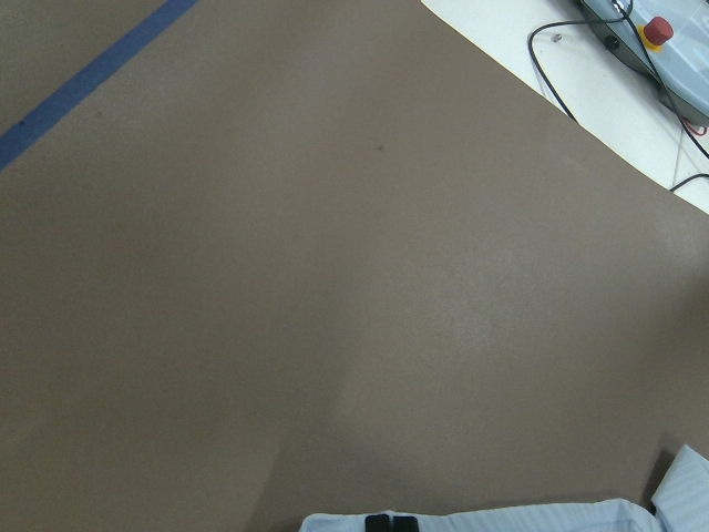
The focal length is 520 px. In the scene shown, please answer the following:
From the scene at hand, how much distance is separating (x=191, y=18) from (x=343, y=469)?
219 mm

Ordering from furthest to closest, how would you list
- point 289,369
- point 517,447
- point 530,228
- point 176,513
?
1. point 530,228
2. point 517,447
3. point 289,369
4. point 176,513

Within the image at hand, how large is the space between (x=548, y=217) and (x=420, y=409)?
0.468 ft

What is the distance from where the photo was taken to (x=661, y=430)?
270mm

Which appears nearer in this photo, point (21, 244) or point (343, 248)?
point (21, 244)

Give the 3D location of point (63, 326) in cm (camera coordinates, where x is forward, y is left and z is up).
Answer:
(18.2, 10.3, -2.0)

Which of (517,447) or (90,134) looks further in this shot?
(517,447)

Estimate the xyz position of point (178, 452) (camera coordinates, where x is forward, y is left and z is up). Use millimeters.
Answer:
(181, 62, -65)

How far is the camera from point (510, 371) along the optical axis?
24.7 centimetres

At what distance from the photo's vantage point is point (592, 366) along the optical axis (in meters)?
0.268

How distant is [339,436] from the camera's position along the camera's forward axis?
0.672 feet

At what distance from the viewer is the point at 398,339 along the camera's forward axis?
230 mm

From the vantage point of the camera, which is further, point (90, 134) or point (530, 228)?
point (530, 228)

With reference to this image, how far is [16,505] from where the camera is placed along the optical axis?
0.521 feet

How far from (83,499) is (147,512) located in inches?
0.81

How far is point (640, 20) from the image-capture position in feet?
1.850

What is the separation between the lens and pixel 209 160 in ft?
0.744

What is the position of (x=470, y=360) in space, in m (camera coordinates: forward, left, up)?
(0.241, -0.054, -0.043)

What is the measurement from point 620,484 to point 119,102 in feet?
0.952

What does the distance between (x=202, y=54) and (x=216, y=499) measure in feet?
0.640

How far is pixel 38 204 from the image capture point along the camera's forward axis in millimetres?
193

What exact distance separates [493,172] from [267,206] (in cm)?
13.6

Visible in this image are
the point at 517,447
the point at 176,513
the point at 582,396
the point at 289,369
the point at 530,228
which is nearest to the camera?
the point at 176,513
